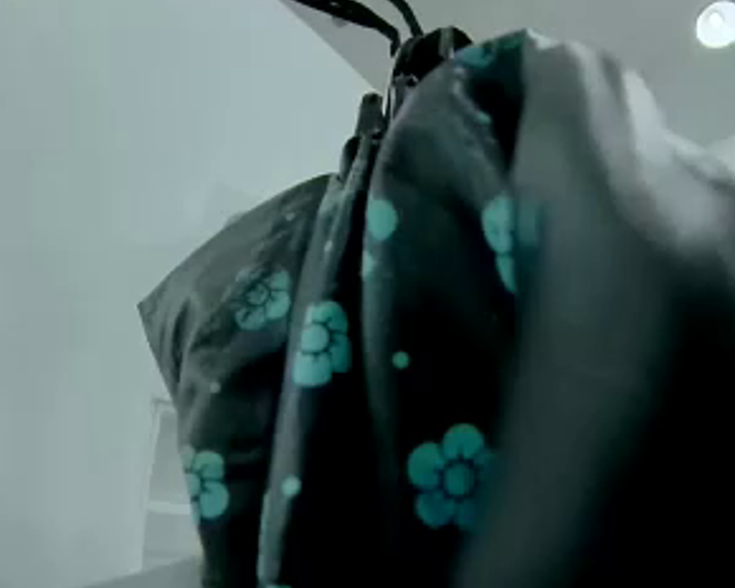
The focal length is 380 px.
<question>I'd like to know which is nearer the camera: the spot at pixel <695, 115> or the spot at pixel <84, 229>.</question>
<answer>the spot at pixel <84, 229></answer>
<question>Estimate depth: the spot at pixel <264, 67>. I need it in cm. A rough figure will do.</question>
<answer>197 centimetres</answer>
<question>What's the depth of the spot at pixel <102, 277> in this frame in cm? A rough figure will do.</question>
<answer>124 centimetres</answer>
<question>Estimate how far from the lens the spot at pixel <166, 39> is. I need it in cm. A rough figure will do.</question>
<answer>173 centimetres</answer>
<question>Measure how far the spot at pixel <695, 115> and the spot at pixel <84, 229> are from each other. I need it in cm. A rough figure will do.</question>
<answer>496 centimetres</answer>
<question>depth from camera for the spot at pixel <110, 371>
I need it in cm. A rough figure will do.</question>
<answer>114 centimetres</answer>
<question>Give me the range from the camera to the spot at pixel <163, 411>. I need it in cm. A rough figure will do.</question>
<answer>99 centimetres</answer>
